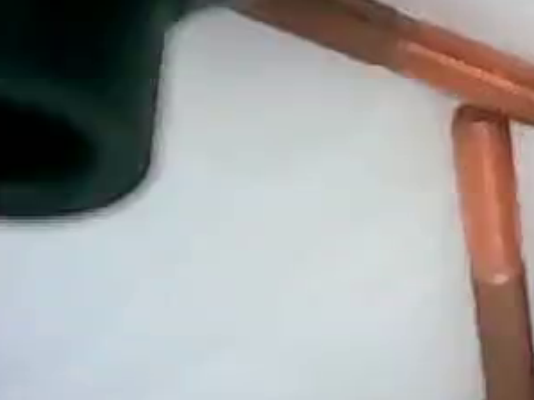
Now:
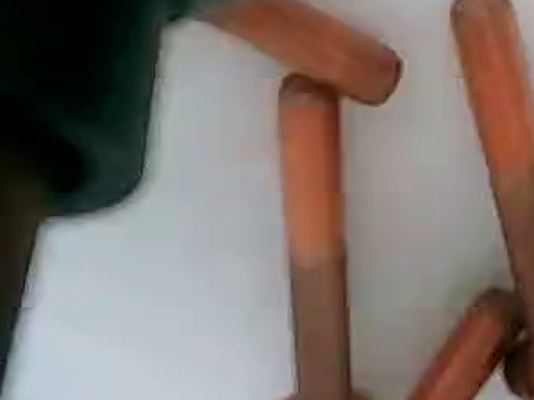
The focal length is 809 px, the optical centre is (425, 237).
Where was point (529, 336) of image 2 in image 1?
out of view
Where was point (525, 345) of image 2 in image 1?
out of view
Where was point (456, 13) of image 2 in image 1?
out of view
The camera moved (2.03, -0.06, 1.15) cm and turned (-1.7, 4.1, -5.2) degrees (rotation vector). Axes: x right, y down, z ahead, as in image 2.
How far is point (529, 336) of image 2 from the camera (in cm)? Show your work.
Same point in image 1: out of view, so can't triangulate
Depth ≈ 14.0 cm
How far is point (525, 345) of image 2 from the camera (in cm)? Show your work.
Same point in image 1: out of view, so can't triangulate
Depth ≈ 14.2 cm
